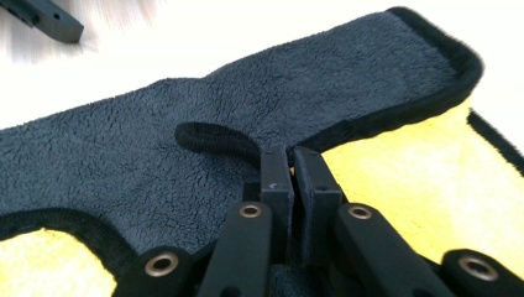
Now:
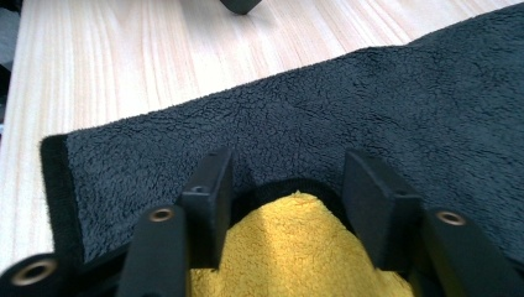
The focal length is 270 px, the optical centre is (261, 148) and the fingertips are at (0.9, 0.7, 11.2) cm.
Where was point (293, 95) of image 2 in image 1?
[82, 129]
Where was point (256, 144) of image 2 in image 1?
[37, 179]
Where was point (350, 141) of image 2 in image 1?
[131, 170]
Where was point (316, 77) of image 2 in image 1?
[112, 109]
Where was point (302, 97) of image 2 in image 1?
[92, 130]
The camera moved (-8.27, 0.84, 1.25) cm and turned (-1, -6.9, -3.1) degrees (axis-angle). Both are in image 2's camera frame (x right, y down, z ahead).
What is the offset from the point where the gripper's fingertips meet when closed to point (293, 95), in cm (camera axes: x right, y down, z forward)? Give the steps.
In image 1: (82, 129)
Lens distortion: small
Without the rotation = (82, 129) rotated by (1, 6.9, 3.1) degrees = (127, 118)
Parallax in x = 127 − 293 = -166 px
Pixels from centre = 127 − 261 = -134 px
Depth = (focal length × move right − pixels from centre × move ahead) / parallax = (270 × (-8.27) − (-134) × 1.25) / (-166) = (-2232.9 − (-167.5)) / (-166) = -2065.4 / (-166) = 12.4 cm
Right of the camera = (x − centre x) × depth / focal length = (293 − 261) × 12.4 / 270 = 1.5 cm
Down from the camera = (y − centre y) × depth / focal length = (95 − 148) × 12.4 / 270 = -2.4 cm
From the fingertips = (right, down, depth) − fingertips = (1.5, -2.4, 12.4) − (0.9, 0.7, 11.2) = (0.6, -3.1, 1.2) cm
Would closing now pinch that exact spot? no
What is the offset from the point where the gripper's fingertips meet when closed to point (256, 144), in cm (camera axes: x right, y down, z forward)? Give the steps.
In image 1: (37, 179)
Lens distortion: small
Without the rotation = (37, 179) rotated by (1, 6.9, 3.1) degrees = (86, 162)
Parallax in x = 86 − 256 = -170 px
Pixels from centre = 86 − 261 = -175 px
Depth = (focal length × move right − pixels from centre × move ahead) / parallax = (270 × (-8.27) − (-175) × 1.25) / (-170) = (-2232.9 − (-218.75)) / (-170) = -2014.15 / (-170) = 11.8 cm
Right of the camera = (x − centre x) × depth / focal length = (256 − 261) × 11.8 / 270 = -0.2 cm
Down from the camera = (y − centre y) × depth / focal length = (144 − 148) × 11.8 / 270 = -0.2 cm
From the fingertips = (right, down, depth) − fingertips = (-0.2, -0.2, 11.8) − (0.9, 0.7, 11.2) = (-1.1, -0.9, 0.6) cm
Would closing now pinch that exact spot? maybe
